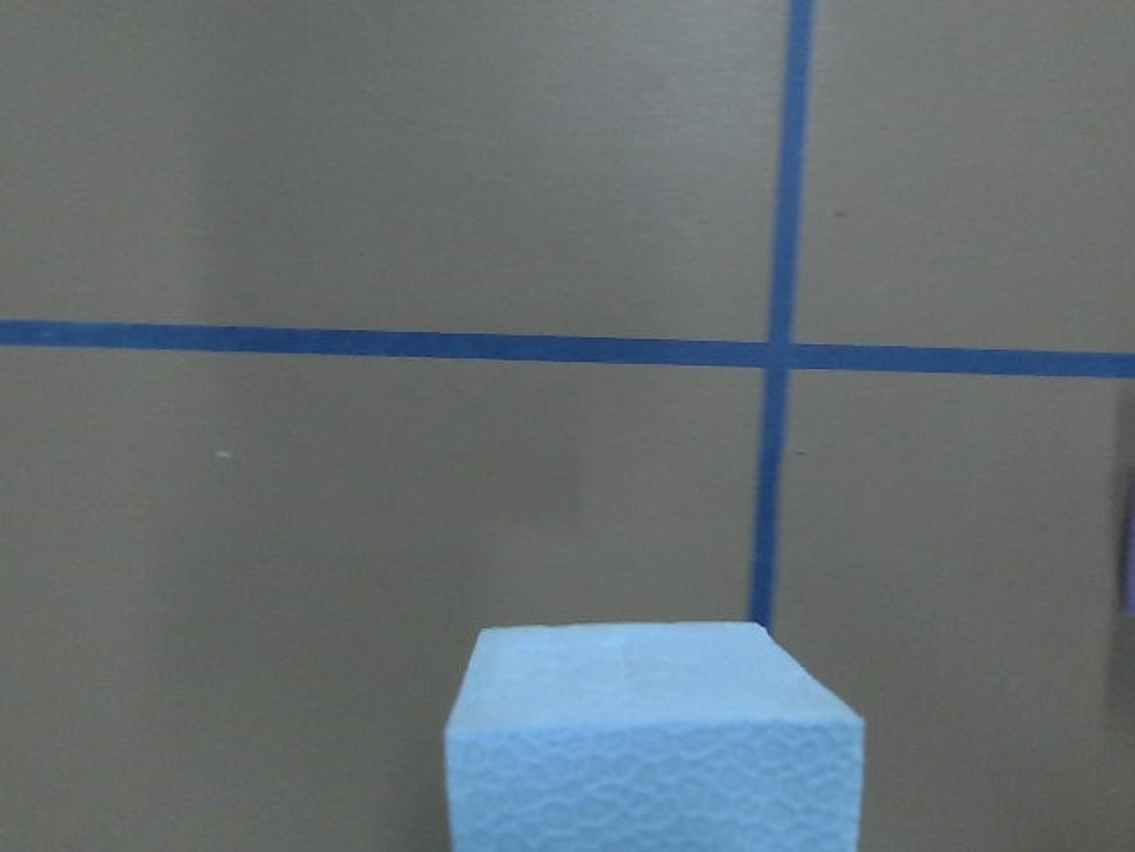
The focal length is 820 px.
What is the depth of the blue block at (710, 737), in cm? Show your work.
Actual size ≈ 7.7 cm
Edge pixels: (446, 737), (862, 737)
Apparent size = 862 - 446 = 416 px
Depth = focal length * actual size / apparent size = 820 * 7.7 / 416 = 15.2 cm
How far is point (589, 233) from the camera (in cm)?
32.0
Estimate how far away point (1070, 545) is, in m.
0.322
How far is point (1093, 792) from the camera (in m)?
0.321
